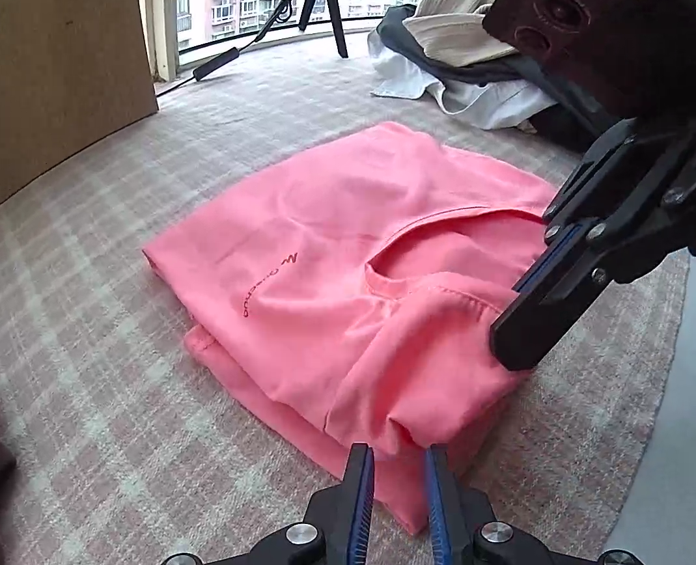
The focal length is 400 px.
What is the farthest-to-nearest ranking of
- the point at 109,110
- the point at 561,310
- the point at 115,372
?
the point at 109,110
the point at 115,372
the point at 561,310

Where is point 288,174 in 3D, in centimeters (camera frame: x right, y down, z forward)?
(-4.1, -7.3, 25.6)

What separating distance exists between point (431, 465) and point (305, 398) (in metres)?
0.07

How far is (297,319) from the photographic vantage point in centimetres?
17.8

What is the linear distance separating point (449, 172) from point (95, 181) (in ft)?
1.01

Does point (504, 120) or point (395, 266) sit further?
point (504, 120)

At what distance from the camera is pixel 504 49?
14.41 inches

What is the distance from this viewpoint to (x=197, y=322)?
8.21 inches

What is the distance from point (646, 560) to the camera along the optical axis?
122mm

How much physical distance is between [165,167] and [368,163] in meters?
0.18

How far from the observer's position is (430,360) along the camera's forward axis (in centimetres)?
12.5

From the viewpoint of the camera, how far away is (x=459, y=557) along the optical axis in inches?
2.52

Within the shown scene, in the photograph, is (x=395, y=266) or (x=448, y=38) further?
(x=448, y=38)

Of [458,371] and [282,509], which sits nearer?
[458,371]

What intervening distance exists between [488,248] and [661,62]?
0.15m

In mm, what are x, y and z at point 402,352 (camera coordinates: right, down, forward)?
(18, 23, 127)

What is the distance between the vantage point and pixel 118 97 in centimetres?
35.8

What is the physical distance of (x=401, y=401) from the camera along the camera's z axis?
12.5 centimetres

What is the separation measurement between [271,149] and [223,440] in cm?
25.6

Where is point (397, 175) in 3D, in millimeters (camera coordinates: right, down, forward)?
(31, -73, 260)

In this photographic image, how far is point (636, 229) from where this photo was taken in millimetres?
87

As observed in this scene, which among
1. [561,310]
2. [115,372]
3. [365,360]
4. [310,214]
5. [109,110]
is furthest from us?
[109,110]

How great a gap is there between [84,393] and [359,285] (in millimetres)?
160
